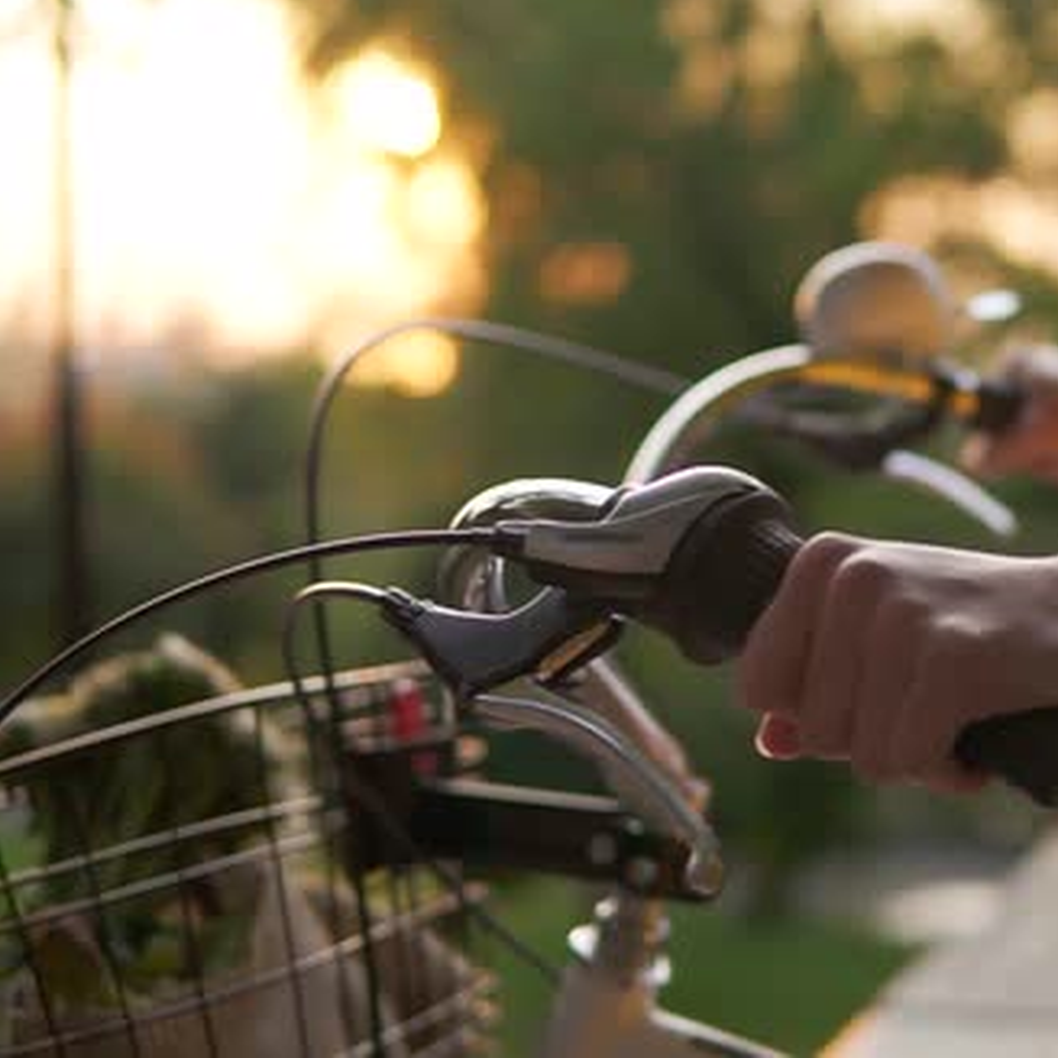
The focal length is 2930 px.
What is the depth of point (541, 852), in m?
0.953
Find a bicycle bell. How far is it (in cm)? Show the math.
Position in the image: (875, 302)
Edges: (794, 299), (956, 308)
Span in pixels = sqrt((956 - 794)**2 + (308 - 299)**2) = 162 px
Real span ~ 6.6 cm
Distance = focal length * real span / span in pixels = 2930 * 6.6 / 162 = 119.4 cm
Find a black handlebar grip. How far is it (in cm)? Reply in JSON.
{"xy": [745, 593], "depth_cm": 66.0}
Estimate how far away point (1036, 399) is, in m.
1.247
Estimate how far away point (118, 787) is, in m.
0.916
